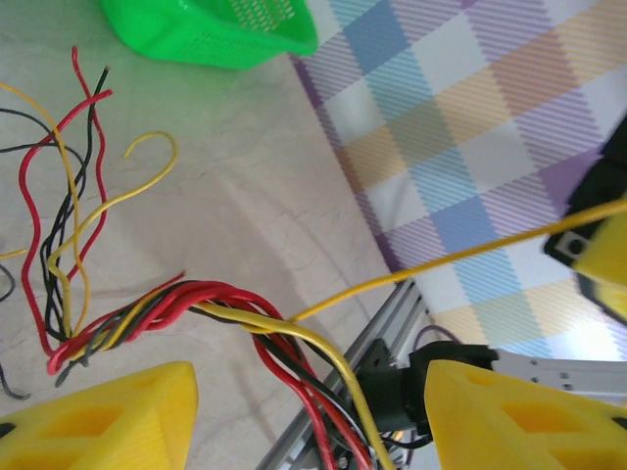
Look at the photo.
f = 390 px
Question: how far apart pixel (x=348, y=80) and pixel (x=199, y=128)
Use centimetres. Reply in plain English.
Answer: That's roughly 36.8 cm.

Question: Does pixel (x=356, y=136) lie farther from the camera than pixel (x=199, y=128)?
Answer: Yep

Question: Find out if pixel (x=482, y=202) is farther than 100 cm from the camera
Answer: Nope

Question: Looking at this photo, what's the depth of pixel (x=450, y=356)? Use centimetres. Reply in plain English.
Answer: 36.4 cm.

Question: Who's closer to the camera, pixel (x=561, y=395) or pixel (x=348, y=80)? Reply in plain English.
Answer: Pixel (x=561, y=395) is the nearer one.

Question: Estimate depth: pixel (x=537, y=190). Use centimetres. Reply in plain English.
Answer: Looks like 58.2 cm.

